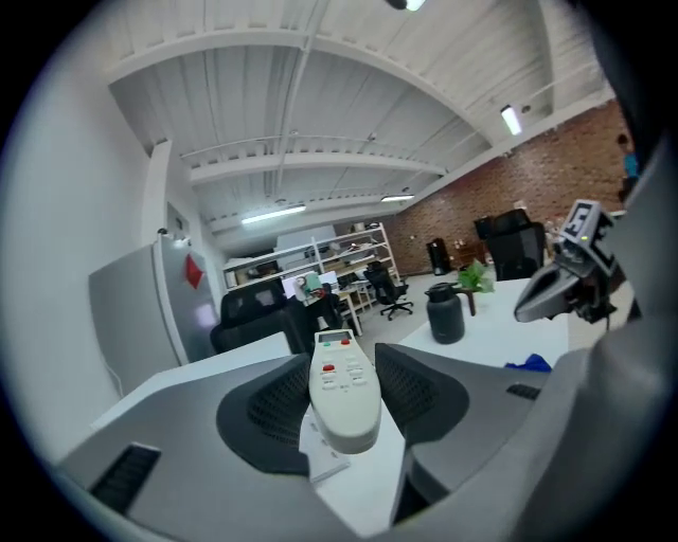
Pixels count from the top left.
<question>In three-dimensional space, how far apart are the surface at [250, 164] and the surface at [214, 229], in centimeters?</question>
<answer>183.5 cm.</answer>
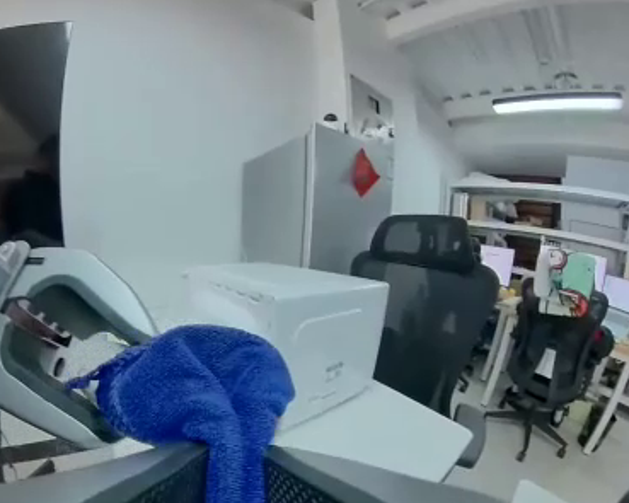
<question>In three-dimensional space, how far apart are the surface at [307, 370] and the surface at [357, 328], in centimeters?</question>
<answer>13.4 cm.</answer>
